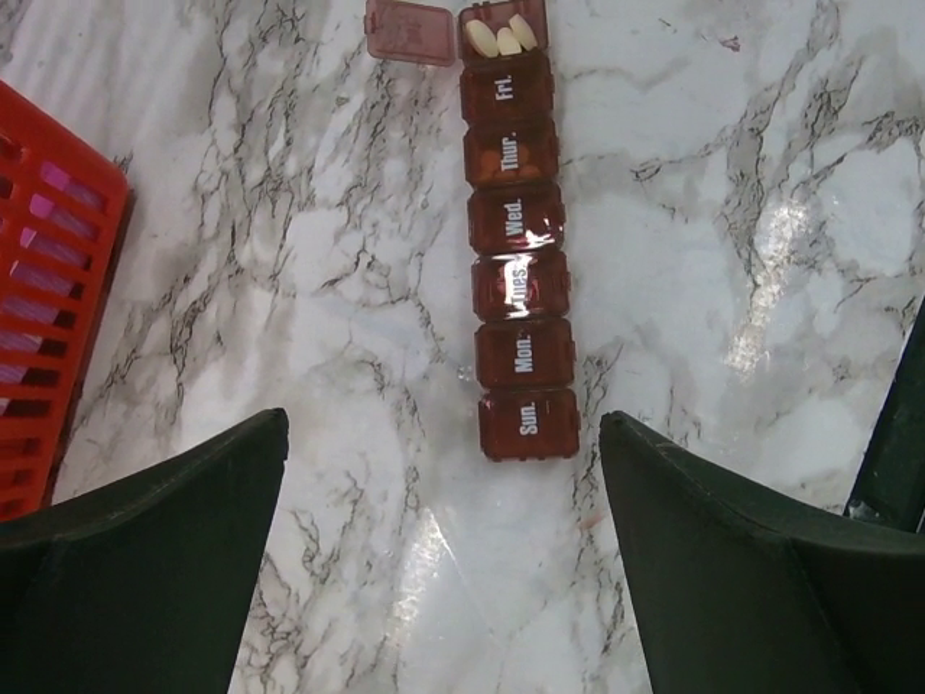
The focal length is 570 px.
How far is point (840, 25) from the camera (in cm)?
24.4
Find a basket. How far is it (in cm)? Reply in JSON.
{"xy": [65, 198], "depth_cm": 24.5}
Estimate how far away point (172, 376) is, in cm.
28.0
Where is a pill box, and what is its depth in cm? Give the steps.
Pixel: (525, 425)
Edges: (480, 427), (579, 423)
Size in the image = √((579 - 480)² + (427 - 423)²) = 99 px
True size ≈ 3.9 cm
Depth = focal length · true size / size in the image = 570 · 3.9 / 99 = 22.5 cm
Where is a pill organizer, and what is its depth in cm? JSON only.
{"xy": [522, 282], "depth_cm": 23.2}
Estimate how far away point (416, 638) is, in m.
0.25
